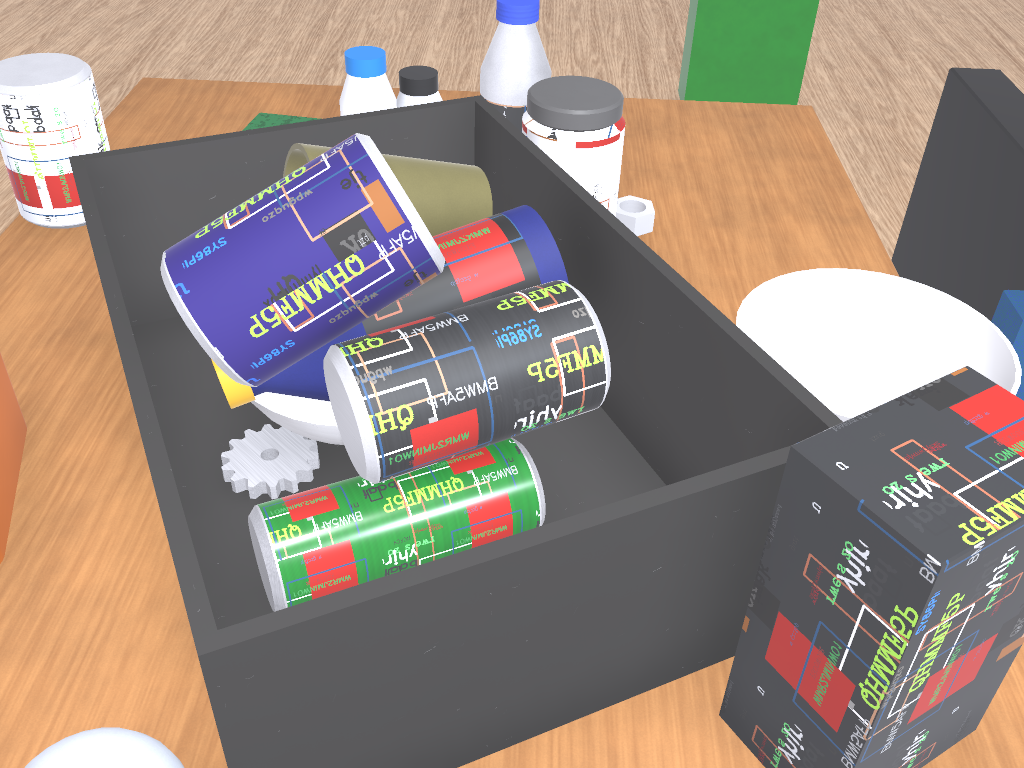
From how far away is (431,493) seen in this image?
458 millimetres

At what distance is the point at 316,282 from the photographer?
1.399ft

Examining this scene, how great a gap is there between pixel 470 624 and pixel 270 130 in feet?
1.235

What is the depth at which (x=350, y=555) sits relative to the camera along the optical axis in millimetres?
441

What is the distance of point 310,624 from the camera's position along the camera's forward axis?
318 mm

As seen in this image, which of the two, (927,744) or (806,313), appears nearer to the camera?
(927,744)

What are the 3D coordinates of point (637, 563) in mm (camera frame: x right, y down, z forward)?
(48, 68, 378)

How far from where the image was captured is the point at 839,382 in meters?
0.616

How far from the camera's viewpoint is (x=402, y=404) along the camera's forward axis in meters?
0.425

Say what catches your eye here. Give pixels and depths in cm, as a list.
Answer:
- box [887,584]: 31.5 cm
- bowl [871,336]: 64.2 cm

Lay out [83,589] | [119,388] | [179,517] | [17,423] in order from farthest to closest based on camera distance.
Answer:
[119,388] > [17,423] > [83,589] > [179,517]

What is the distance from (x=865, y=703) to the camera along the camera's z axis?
34.3cm

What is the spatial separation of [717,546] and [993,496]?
0.111m

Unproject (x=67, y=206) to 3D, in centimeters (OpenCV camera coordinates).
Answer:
(-32.9, -13.1, 73.4)

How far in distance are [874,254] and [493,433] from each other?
42.9 cm

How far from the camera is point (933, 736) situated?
15.58 inches

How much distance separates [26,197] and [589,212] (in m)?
0.443

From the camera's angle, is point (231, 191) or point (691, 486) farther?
point (231, 191)
